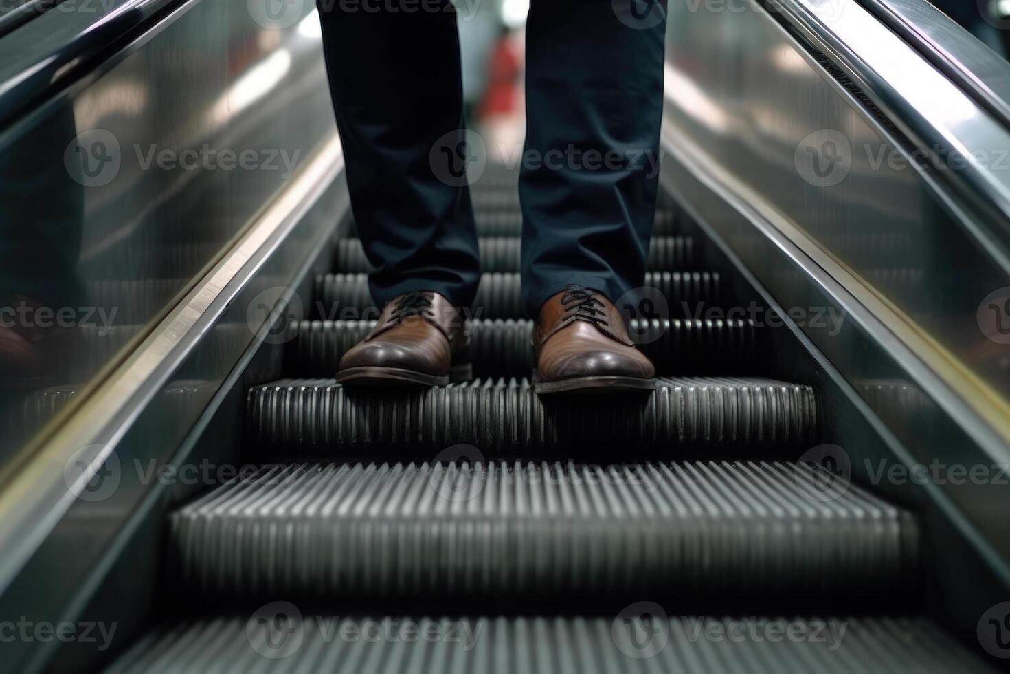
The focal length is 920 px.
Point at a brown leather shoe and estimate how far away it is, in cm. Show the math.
Pixel: (411, 346)
Opposite edges: (337, 375), (464, 327)
Size in pixels = √((464 − 337)² + (375 − 327)²) = 136 px
Physical size ≈ 15.0 cm
Distance from the camera = focal length × physical size / size in pixels = 920 × 15.0 / 136 = 101.5 cm
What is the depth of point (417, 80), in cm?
106.4
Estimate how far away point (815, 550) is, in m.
0.793
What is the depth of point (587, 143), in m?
1.008
